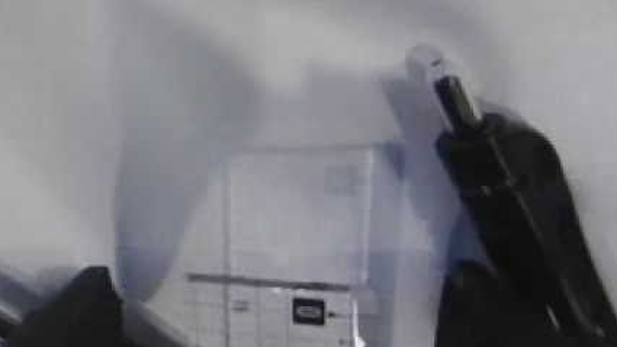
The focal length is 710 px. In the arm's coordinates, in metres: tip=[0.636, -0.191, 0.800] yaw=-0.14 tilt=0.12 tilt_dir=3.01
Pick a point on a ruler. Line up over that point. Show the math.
Ruler: at (299, 295)
Spot straight below the gripper: (273, 284)
Offset right in the picture ~ 0.005 m
Offset up in the picture ~ 0.007 m
Picture right, in the arm's axes = (cos(yaw), sin(yaw)) = (cos(-0.14), sin(-0.14)) = (0.990, -0.140)
Picture up, in the arm's axes = (-sin(yaw), cos(yaw)) = (0.140, 0.990)
Move = offset right * picture right + offset up * picture up = 0.005 * (0.990, -0.140) + 0.007 * (0.140, 0.990) = (0.006, 0.006) m
Target = tip + move = (0.636, -0.191) + (0.006, 0.006) = (0.642, -0.185) m
Length of the move = sqrt(0.006**2 + 0.006**2) = 0.008 m
Lined up already (within 0.02 m)? 0.008 < 0.02, so yes
